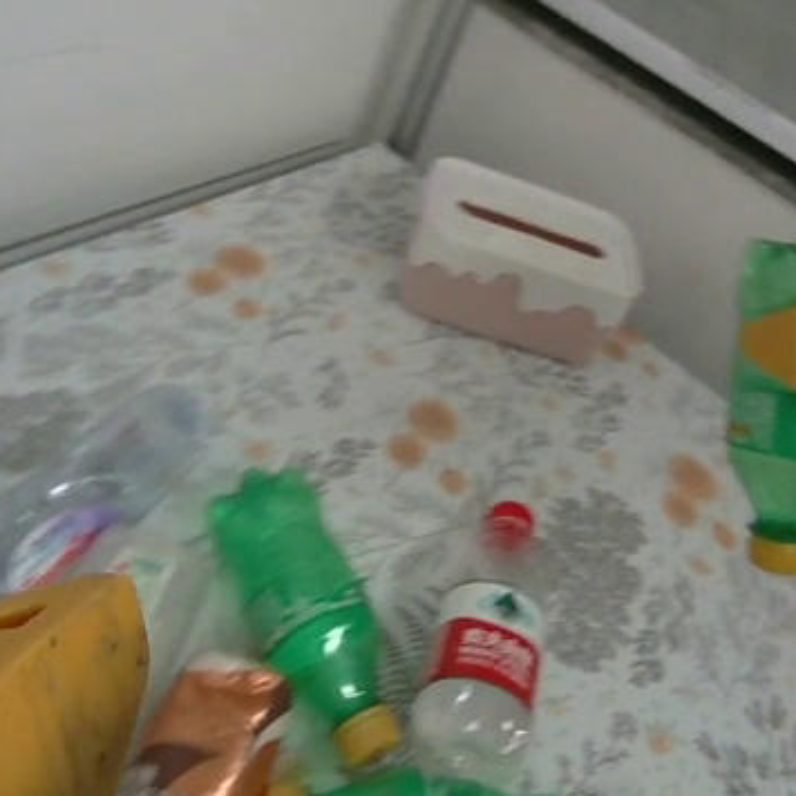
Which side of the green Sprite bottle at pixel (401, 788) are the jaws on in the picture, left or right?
right

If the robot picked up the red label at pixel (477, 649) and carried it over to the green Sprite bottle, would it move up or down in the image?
down

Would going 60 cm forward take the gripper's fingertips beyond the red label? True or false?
true

